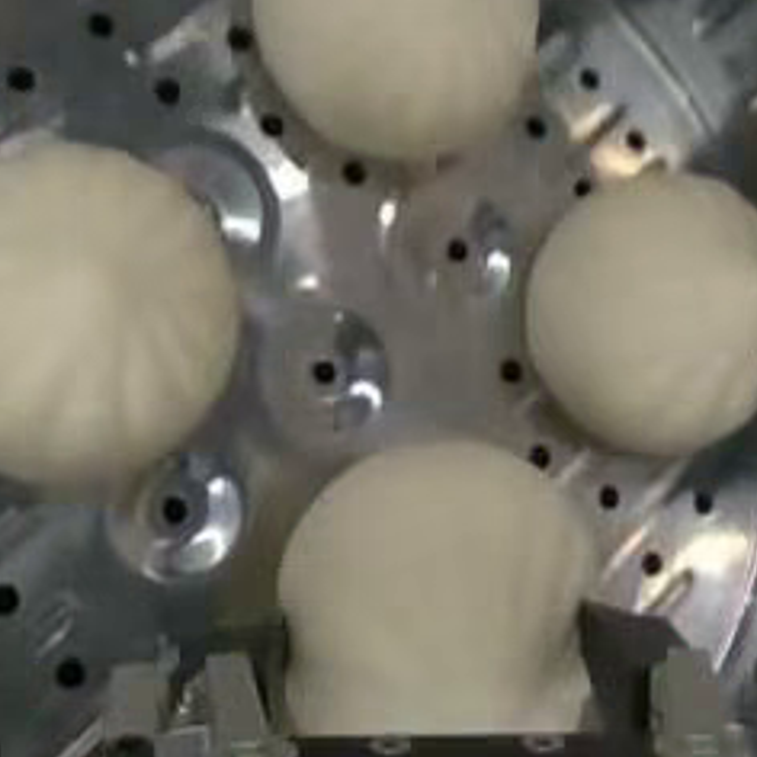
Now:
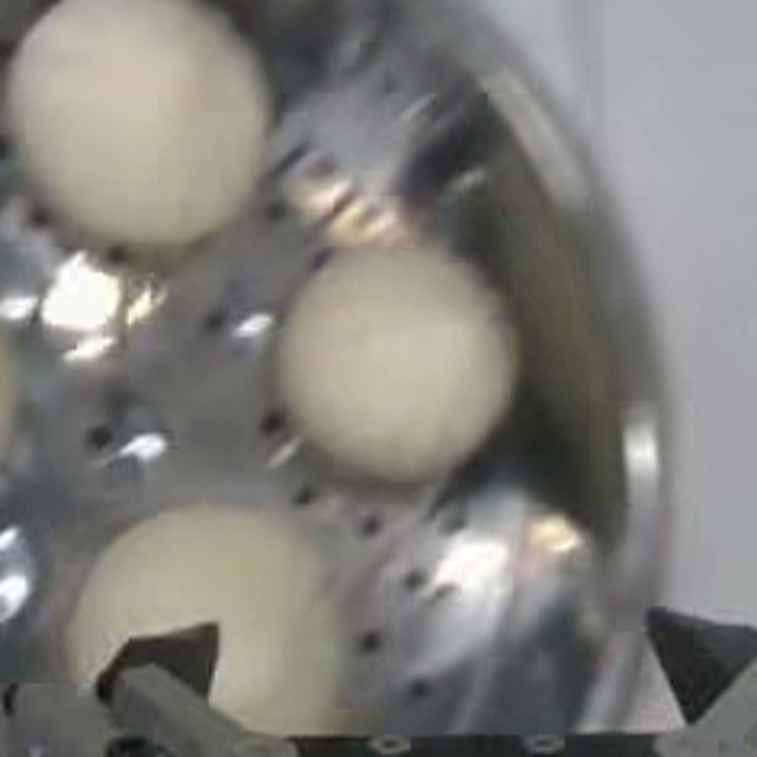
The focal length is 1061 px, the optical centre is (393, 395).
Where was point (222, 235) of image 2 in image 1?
[475, 151]
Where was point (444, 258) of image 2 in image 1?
[726, 197]
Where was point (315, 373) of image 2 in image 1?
[567, 320]
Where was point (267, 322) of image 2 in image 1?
[518, 256]
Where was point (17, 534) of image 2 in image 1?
[231, 474]
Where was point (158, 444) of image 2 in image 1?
[385, 383]
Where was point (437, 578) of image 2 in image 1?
[678, 563]
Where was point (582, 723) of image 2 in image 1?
out of view
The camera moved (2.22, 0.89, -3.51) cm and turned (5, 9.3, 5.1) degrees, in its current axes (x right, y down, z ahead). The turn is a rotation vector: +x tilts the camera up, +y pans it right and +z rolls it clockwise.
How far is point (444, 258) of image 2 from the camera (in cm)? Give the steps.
Same point in image 1: (726, 197)
Lens distortion: small
With the camera's turn undone = (726, 197) rotated by (-5, -9.3, -5.1) degrees = (528, 277)
Shift in x = 528 - 444 = 84 px
Pixels from centre = 528 - 393 = 135 px
Depth = (focal length * move right - pixels from centre * move ahead) / shift = (1061 * 2.22 - 135 * (-3.51)) / 84 = (2355.42 - (-473.85)) / 84 = 2829.27 / 84 = 33.7 cm
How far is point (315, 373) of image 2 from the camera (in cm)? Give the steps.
Same point in image 1: (567, 320)
Lens distortion: small
With the camera's turn undone = (567, 320) rotated by (-5, -9.3, -5.1) degrees = (390, 406)
Shift in x = 390 - 315 = 75 px
Pixels from centre = 390 - 393 = -3 px
Depth = (focal length * move right - pixels from centre * move ahead) / shift = (1061 * 2.22 - (-3) * (-3.51)) / 75 = (2355.42 - 10.53) / 75 = 2344.89 / 75 = 31.3 cm
